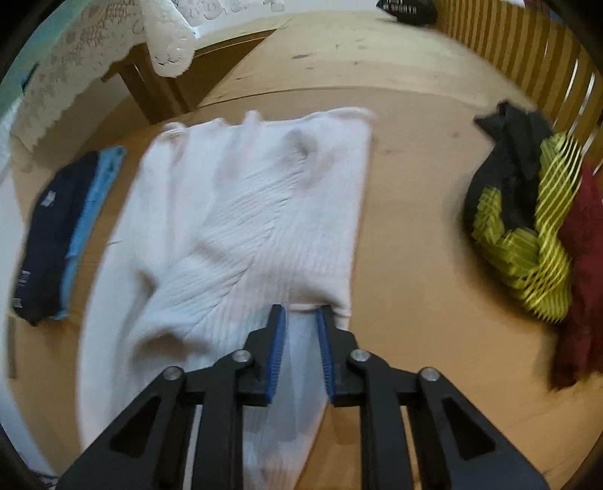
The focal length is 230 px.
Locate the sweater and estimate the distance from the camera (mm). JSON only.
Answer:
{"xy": [244, 211], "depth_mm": 149}

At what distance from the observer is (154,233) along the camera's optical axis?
0.15 meters

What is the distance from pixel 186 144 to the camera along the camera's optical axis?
0.628 feet

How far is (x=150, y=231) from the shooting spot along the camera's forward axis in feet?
0.50

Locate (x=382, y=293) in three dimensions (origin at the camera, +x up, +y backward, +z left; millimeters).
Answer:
(-24, -130, -48)

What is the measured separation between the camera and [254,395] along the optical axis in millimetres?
64

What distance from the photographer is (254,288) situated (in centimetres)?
12.7

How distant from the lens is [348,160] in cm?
15.7

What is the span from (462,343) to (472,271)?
50 millimetres

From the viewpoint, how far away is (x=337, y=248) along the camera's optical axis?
13.1 cm

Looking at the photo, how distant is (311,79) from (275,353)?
35.1 cm

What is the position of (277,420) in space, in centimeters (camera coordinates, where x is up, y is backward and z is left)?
(-9.3, -10.4, 1.3)

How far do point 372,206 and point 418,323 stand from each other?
0.284ft

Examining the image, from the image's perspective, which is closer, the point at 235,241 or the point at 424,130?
the point at 235,241

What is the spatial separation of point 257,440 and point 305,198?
0.500ft

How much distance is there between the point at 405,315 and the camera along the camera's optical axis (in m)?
0.12
